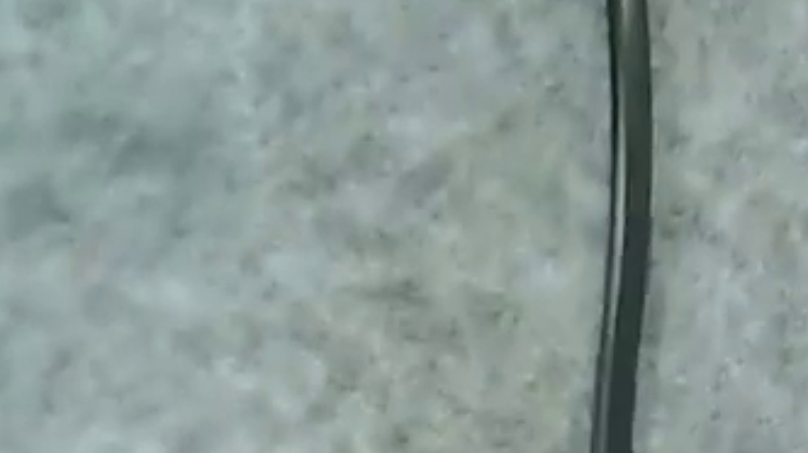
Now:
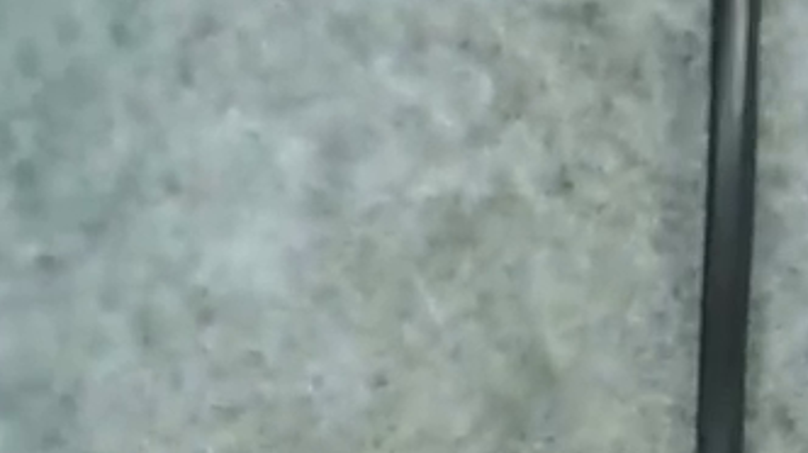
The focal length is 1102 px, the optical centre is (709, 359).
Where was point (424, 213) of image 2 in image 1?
out of view
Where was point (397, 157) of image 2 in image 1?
[248, 441]
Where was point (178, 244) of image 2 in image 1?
out of view
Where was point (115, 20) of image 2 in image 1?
out of view
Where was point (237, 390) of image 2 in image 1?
out of view
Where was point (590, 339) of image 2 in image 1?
out of view
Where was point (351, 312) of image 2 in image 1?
out of view
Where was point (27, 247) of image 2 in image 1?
out of view
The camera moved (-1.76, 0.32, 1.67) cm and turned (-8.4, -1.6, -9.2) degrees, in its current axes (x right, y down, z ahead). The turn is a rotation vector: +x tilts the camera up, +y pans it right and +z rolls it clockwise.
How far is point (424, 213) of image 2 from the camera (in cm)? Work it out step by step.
Same point in image 1: out of view, so can't triangulate
Depth by eye ≈ 11.7 cm
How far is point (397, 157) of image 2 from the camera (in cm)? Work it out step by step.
Same point in image 1: (248, 441)
Lens distortion: small
With the camera's turn undone = (248, 441) rotated by (8.4, 1.6, 9.2) degrees = (287, 208)
Shift in x = 287 − 397 = -110 px
Pixels from centre = 287 − 709 = -422 px
Depth = (focal length × move right − pixels from centre × move ahead) / shift = (1102 × (-1.76) − (-422) × 1.67) / (-110) = (-1939.52 − (-704.74)) / (-110) = -1234.78 / (-110) = 11.2 cm
